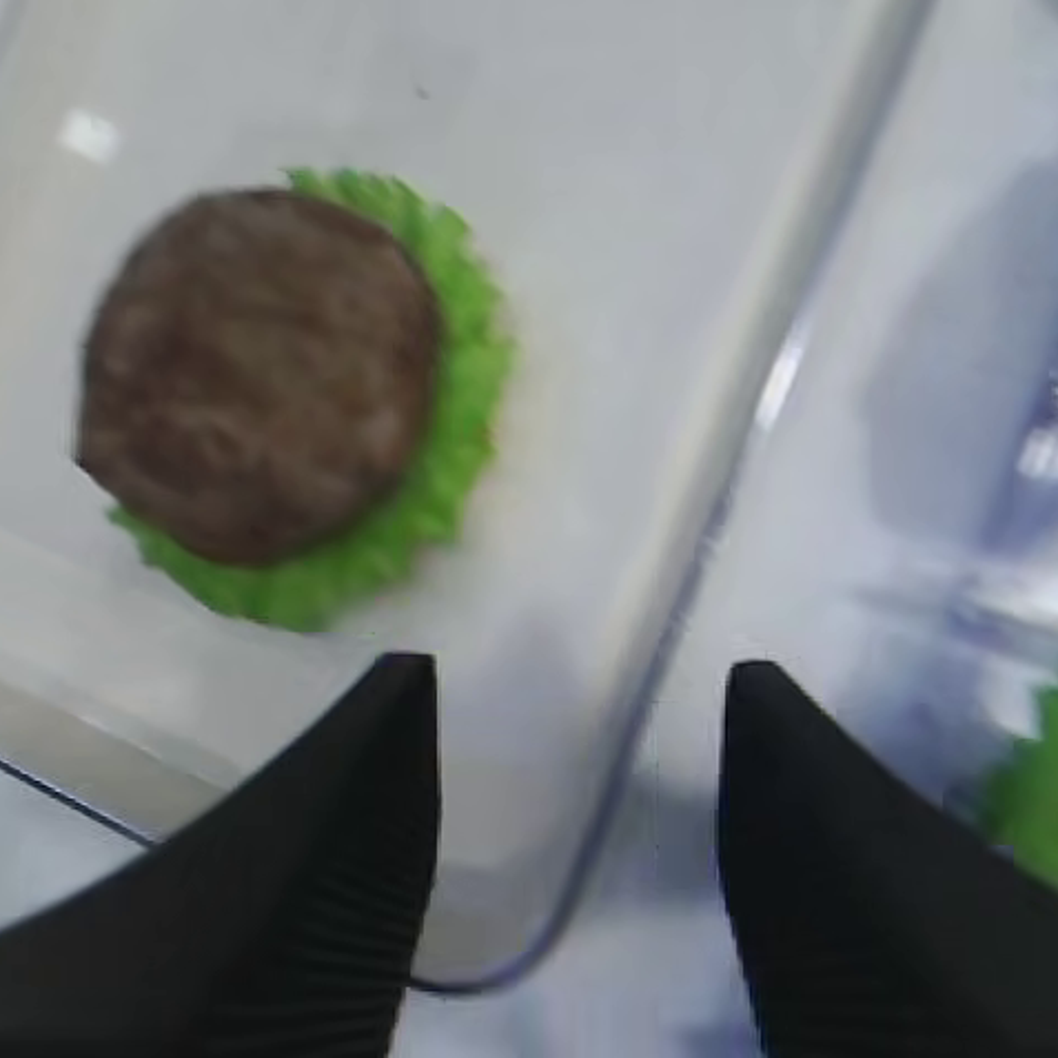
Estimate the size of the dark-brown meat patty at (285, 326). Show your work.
True size ≈ 8.6 cm
Edges: (172, 535), (347, 214)
Size in pixels = sqrt((347 - 172)^2 + (535 - 214)^2) = 366 px
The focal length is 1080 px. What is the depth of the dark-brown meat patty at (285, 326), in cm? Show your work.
Distance from the camera = focal length * true size / size in pixels = 1080 * 8.6 / 366 = 25.4 cm
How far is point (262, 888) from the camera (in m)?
0.07
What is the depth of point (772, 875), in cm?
9.8
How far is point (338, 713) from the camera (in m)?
0.10
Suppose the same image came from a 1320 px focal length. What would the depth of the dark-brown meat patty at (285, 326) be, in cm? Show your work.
Distance from the camera = focal length * true size / size in pixels = 1320 * 8.6 / 366 = 31.0 cm
